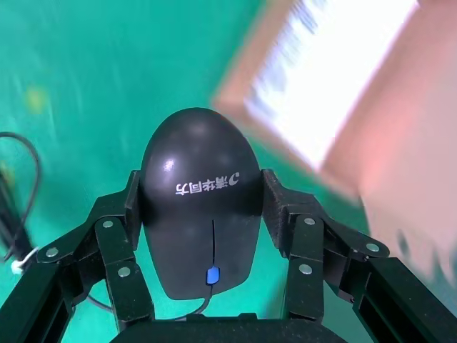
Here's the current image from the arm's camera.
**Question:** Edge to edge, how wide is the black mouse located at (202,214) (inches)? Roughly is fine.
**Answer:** 2 in

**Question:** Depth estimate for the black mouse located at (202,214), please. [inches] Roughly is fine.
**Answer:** 5 in

